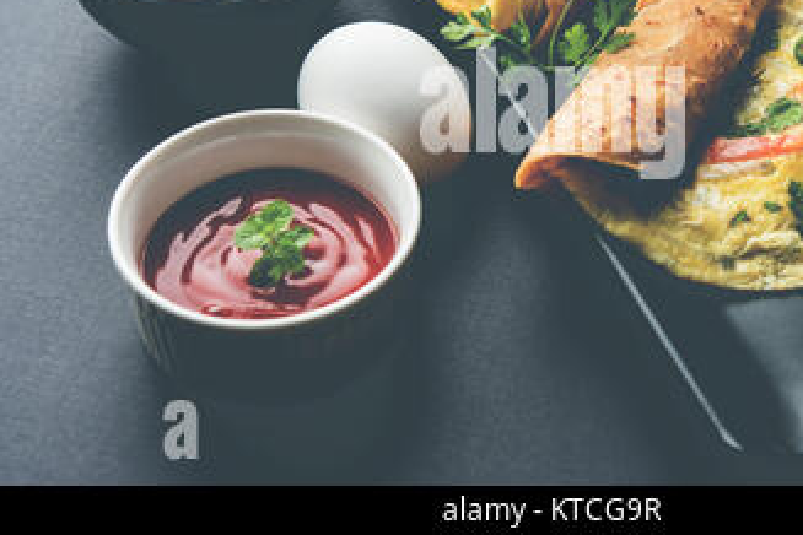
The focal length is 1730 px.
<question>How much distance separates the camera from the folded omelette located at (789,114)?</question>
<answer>58.6cm</answer>
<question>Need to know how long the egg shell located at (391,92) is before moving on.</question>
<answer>5.7cm</answer>
